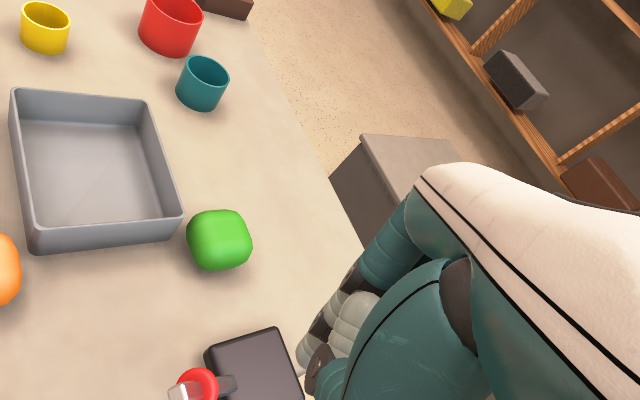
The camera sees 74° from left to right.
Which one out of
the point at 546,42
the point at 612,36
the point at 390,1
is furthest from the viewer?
the point at 390,1

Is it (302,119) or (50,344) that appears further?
(302,119)

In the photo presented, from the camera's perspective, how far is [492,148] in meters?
3.84

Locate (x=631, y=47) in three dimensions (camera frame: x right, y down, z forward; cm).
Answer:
(213.2, -104.4, 288.8)

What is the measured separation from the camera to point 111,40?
715 mm

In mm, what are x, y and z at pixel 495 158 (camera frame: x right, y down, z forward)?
(1557, -368, 3744)

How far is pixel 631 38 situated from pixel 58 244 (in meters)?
3.61

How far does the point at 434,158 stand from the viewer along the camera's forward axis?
1674 millimetres

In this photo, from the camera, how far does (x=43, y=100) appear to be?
1.729 feet

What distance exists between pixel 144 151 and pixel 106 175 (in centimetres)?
6.9

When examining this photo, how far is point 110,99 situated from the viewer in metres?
0.57

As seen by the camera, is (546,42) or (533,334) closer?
(533,334)

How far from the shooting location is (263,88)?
0.88 meters

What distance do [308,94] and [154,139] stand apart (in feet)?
7.03

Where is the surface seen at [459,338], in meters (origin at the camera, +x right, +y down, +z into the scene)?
(0.027, 0.027, 0.082)

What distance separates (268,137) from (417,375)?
0.74 m

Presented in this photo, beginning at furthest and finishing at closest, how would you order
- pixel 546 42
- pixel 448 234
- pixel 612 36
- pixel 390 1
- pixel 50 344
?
pixel 390 1
pixel 546 42
pixel 612 36
pixel 50 344
pixel 448 234

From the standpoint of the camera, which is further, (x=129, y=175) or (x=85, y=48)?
(x=85, y=48)

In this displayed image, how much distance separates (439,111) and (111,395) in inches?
141.43

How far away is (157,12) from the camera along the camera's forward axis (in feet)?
2.32

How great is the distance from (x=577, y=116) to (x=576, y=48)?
0.50 metres

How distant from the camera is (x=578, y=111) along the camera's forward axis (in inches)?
123.88

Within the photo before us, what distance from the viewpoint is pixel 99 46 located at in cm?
69.2
